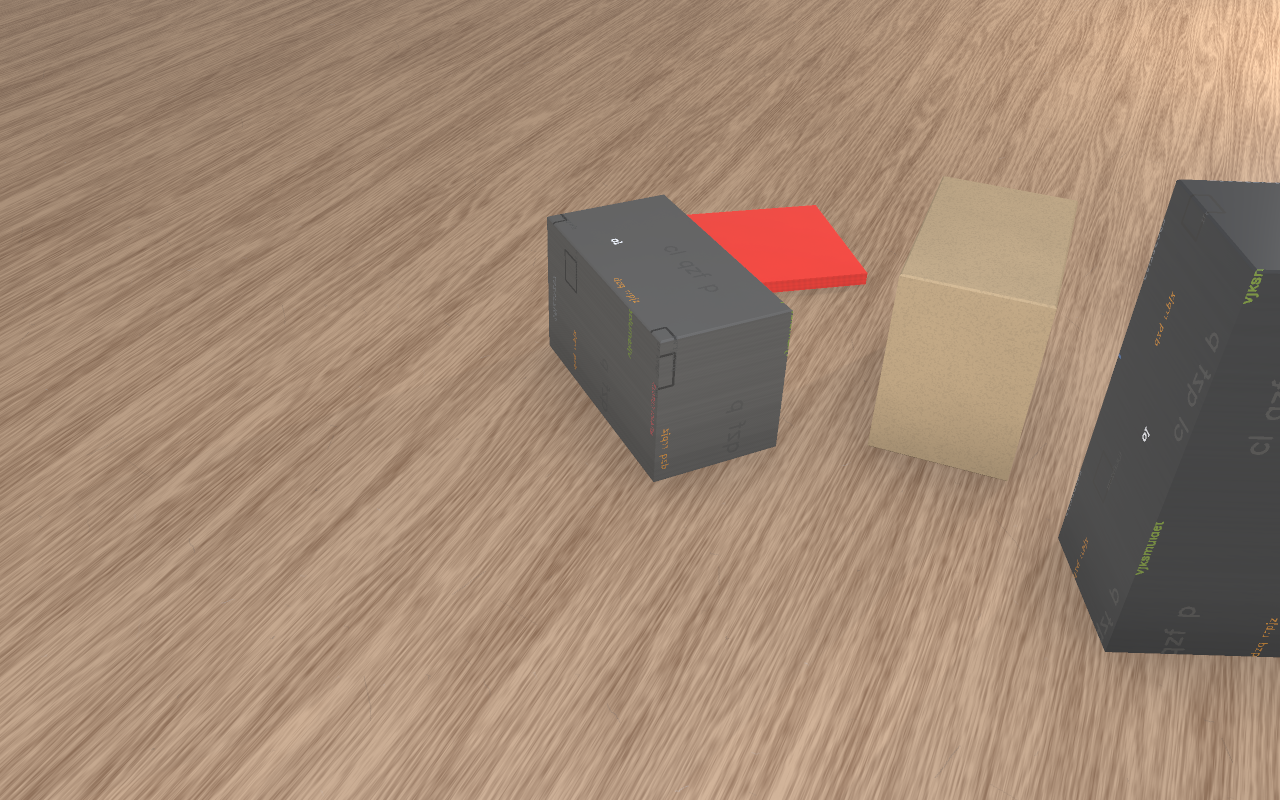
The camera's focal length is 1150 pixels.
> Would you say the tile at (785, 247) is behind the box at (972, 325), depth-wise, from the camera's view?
Yes
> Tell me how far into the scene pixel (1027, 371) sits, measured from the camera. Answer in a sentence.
Pixel (1027, 371) sits 49.4 centimetres from the camera.
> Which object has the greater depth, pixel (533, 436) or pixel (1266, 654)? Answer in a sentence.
Between pixel (533, 436) and pixel (1266, 654), the more distant from the lens is pixel (533, 436).
